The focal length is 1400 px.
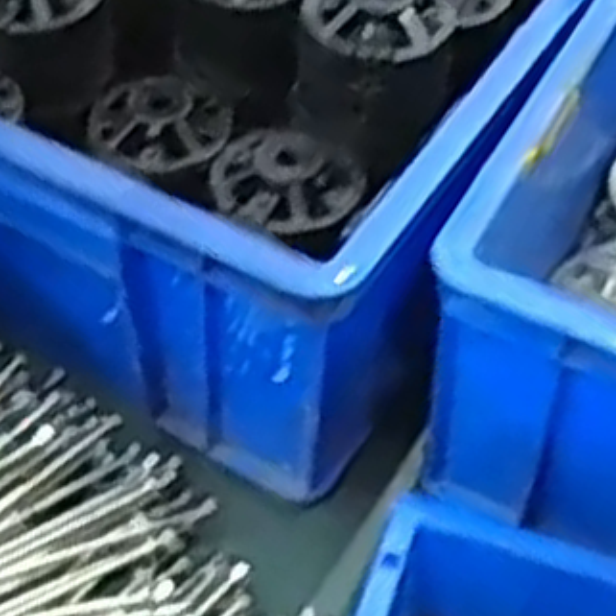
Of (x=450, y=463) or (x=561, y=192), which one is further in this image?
(x=561, y=192)

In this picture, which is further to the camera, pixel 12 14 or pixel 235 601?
pixel 12 14

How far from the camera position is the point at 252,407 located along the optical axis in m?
0.614

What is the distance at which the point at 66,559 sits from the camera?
58.9 cm

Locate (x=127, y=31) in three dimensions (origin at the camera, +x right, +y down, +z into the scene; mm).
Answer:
(-94, -144, 719)

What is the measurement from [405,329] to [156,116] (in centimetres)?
16.0

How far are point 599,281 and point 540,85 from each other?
110 mm

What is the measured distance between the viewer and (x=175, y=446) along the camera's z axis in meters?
0.621

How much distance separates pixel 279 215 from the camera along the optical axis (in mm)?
659

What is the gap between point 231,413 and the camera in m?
0.623

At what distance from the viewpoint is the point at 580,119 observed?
0.701 meters

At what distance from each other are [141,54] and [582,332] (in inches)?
12.33

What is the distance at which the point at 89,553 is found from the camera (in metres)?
0.592

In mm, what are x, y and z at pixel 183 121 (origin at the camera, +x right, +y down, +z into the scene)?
(-62, -92, 686)

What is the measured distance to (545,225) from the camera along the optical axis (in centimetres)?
69.3

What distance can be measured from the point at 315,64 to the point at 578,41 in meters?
0.128

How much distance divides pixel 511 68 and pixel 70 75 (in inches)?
9.17

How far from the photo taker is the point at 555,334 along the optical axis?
0.518m

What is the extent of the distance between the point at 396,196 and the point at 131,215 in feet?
0.346

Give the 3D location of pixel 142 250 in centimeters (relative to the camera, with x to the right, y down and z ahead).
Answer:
(-6.6, -2.3, 56.0)
